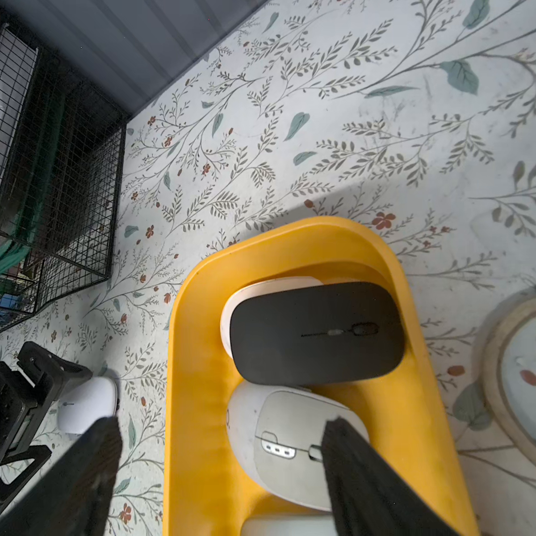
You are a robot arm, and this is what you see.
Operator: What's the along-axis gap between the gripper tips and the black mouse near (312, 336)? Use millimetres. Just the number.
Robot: 89
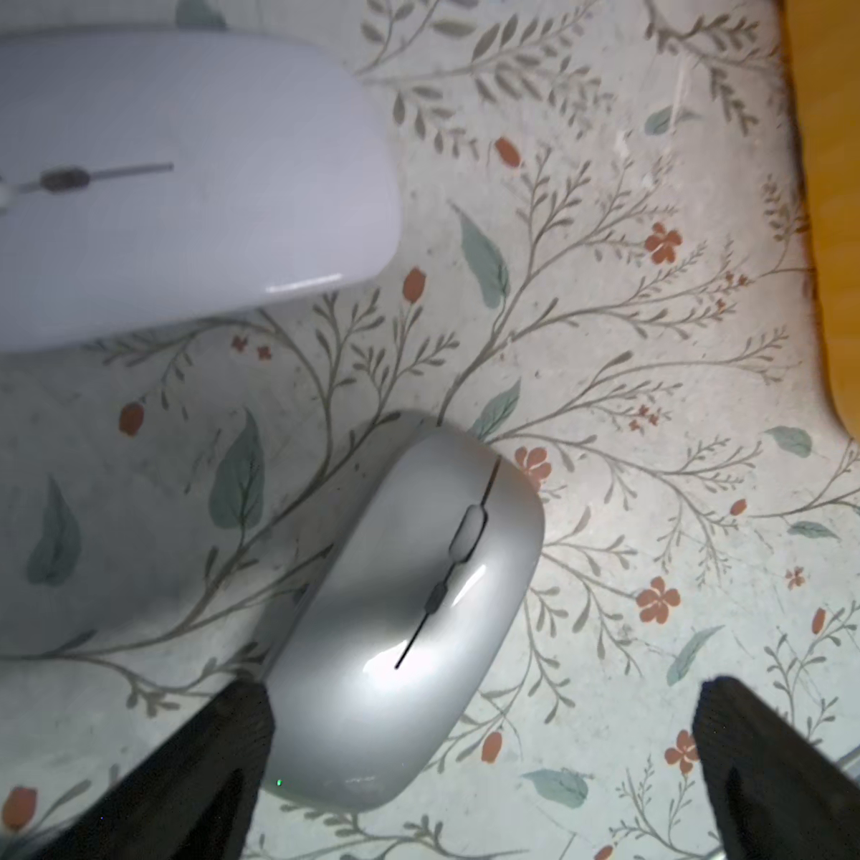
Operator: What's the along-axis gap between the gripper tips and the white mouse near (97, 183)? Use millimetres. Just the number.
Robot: 47
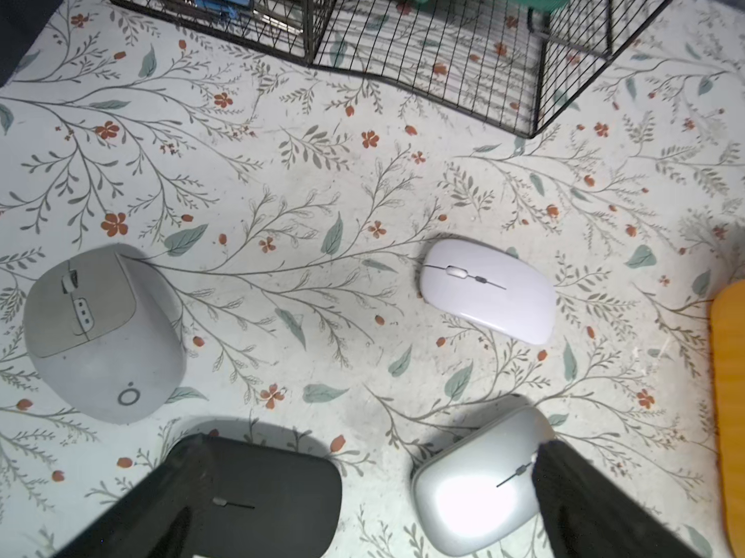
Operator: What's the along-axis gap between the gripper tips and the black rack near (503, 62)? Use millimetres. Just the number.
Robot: 332
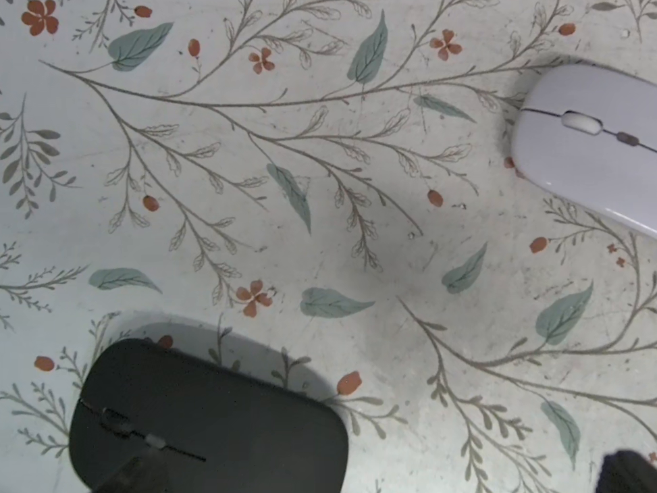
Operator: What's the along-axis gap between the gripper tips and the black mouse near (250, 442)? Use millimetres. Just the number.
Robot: 56
